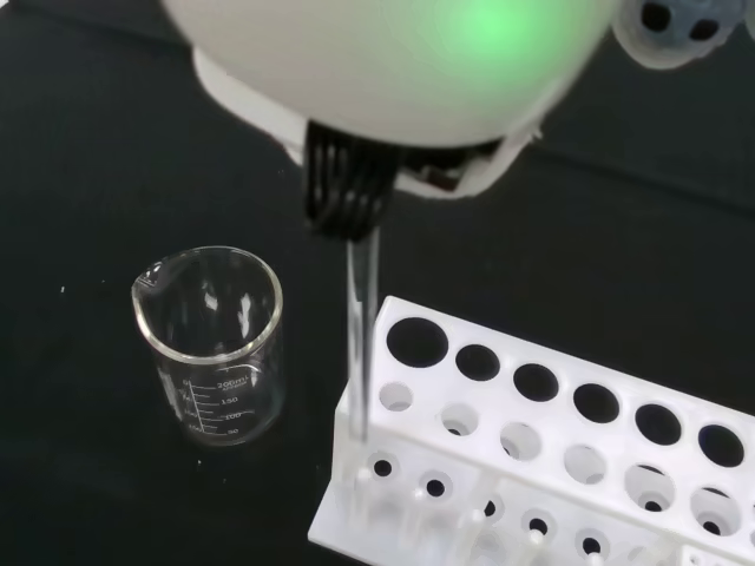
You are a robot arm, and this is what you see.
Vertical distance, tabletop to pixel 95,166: 0.0cm
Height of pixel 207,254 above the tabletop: 9.4cm
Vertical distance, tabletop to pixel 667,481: 8.5cm
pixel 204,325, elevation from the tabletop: 5.1cm
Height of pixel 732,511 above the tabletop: 8.5cm
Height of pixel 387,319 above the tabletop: 8.8cm
